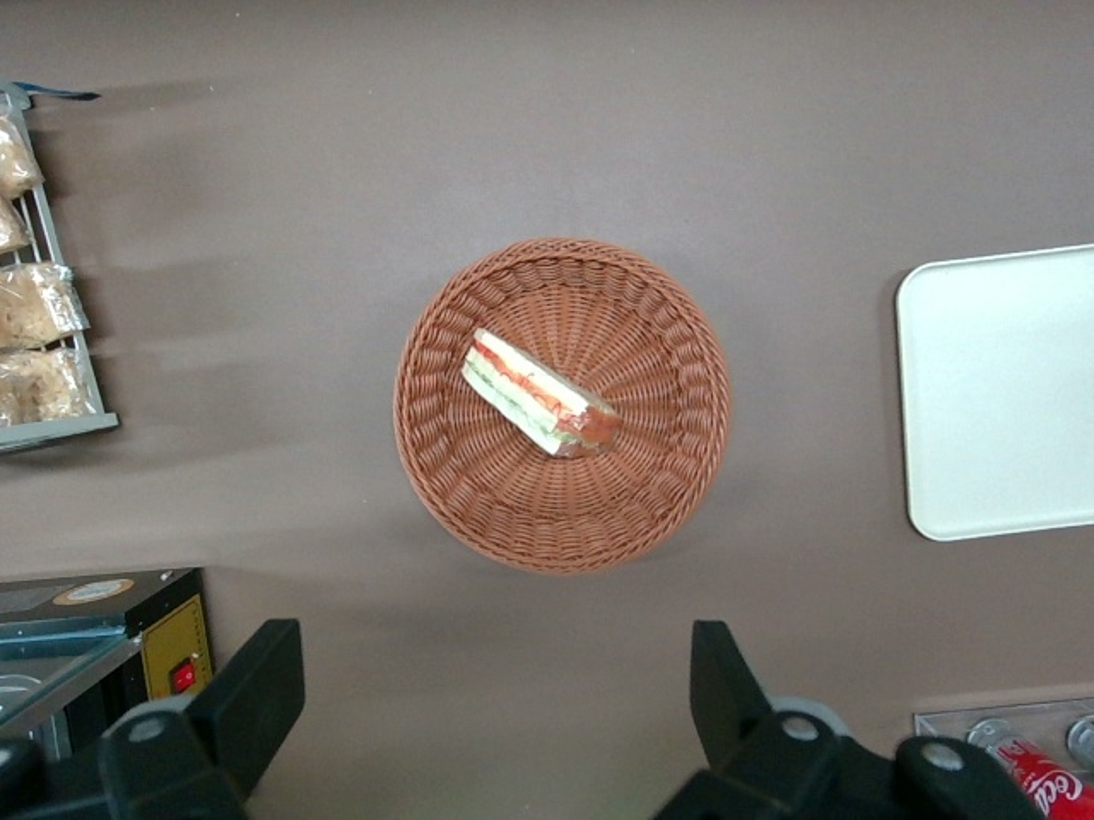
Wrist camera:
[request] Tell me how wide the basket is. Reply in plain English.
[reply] Side to side, the width of the basket is about 29.1 cm.
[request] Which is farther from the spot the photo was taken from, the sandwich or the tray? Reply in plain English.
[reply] Between the tray and the sandwich, the one that lies farther from the camera is the tray.
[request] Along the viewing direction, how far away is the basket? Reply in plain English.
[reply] The basket lies at roughly 60.0 cm from the camera.
